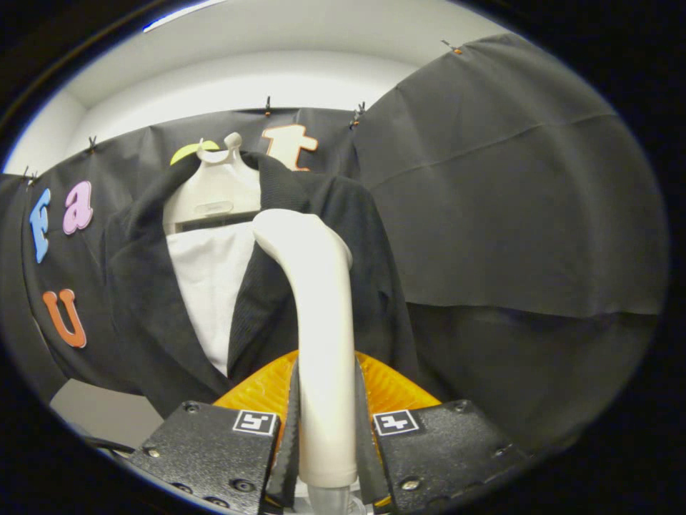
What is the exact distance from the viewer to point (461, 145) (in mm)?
385

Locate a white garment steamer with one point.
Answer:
(318, 315)

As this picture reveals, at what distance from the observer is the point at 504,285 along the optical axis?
1.142ft

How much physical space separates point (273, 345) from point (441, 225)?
44.0cm

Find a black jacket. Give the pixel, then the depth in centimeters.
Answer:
[368, 279], 27.4 centimeters

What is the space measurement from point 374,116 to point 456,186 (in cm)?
47.4

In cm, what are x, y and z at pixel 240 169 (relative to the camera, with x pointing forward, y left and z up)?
(26.8, 13.7, 13.8)

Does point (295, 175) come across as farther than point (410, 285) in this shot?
No

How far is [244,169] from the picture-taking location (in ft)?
0.89

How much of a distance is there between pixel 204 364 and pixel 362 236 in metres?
0.26

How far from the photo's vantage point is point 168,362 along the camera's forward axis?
19.3cm

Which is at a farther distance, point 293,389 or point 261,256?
point 261,256

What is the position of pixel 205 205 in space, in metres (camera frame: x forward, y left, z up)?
(0.243, 0.170, 0.075)

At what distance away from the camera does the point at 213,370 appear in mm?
199

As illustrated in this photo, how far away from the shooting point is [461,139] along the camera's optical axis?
0.38 meters

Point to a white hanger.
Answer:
[217, 190]

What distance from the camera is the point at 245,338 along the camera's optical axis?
8.59 inches

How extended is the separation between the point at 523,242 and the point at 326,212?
337mm

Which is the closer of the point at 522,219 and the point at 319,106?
the point at 522,219

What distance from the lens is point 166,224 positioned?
0.739 feet

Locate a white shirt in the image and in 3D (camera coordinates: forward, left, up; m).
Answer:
(211, 285), at (0.229, 0.149, -0.036)
